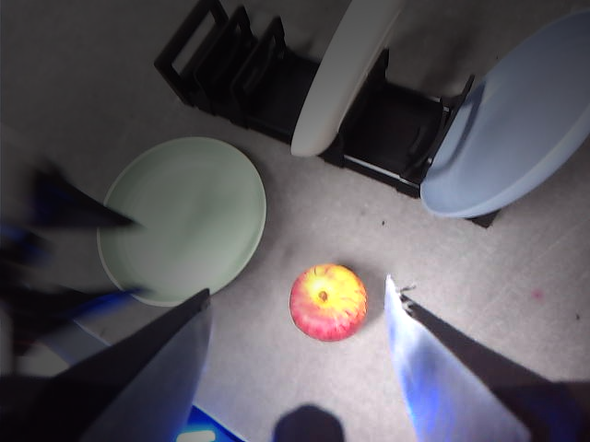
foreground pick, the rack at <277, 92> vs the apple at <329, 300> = The apple
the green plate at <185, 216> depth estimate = 48.5 centimeters
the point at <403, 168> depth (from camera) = 44.6 centimeters
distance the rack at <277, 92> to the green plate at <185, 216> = 19.0 centimeters
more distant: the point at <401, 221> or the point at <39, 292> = The point at <401, 221>
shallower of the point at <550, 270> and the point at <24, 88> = The point at <550, 270>
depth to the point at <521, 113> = 37.0 centimeters
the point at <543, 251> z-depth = 40.2 centimeters
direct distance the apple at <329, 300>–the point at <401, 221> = 12.9 centimeters
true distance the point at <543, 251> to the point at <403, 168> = 15.7 centimeters
